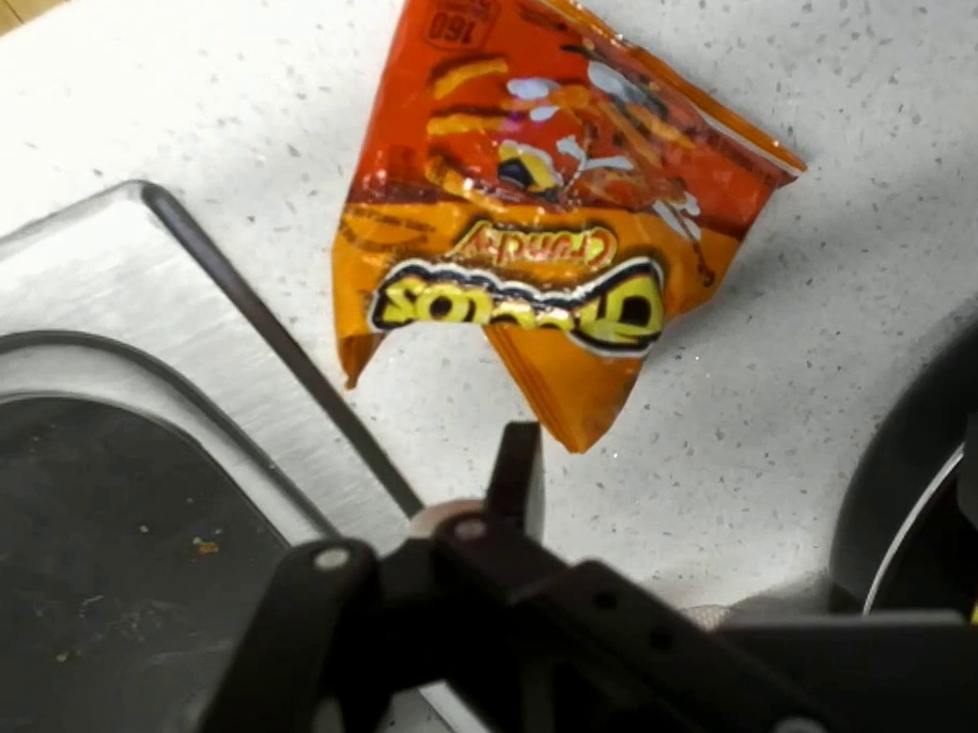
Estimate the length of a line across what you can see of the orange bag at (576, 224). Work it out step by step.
True size ≈ 9.5 cm
Endpoints: (360, 160), (726, 269)
Size in pixels = √((726 − 360)² + (269 − 160)²) = 382 px
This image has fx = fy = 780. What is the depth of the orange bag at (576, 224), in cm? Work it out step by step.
Depth = focal length × true size / size in pixels = 780 × 9.5 / 382 = 19.4 cm
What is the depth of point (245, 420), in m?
0.254
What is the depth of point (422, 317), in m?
0.182
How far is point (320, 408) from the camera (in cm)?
25.6
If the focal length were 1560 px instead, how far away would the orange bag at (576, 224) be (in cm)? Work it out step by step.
Depth = focal length × true size / size in pixels = 1560 × 9.5 / 382 = 38.8 cm
